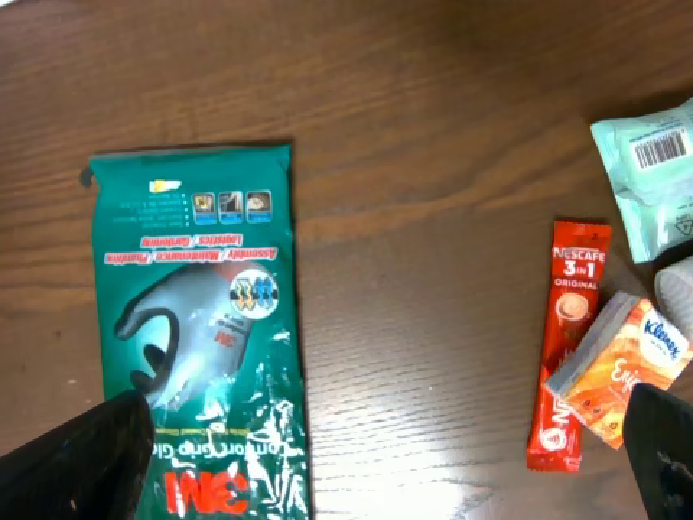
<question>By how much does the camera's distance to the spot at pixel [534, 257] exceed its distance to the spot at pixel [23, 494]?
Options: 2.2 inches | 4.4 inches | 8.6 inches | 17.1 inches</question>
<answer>8.6 inches</answer>
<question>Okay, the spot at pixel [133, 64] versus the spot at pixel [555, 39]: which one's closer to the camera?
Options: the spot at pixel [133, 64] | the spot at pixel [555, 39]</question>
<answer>the spot at pixel [555, 39]</answer>
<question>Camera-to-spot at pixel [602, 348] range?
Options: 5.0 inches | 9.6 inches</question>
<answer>9.6 inches</answer>
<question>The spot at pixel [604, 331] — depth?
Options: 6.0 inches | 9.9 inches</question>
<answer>9.9 inches</answer>
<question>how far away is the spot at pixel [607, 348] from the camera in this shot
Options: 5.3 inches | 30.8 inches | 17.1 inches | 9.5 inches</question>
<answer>9.5 inches</answer>
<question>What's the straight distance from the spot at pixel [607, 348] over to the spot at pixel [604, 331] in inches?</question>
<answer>0.5 inches</answer>
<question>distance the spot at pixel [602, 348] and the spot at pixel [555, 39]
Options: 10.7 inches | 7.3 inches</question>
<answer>7.3 inches</answer>
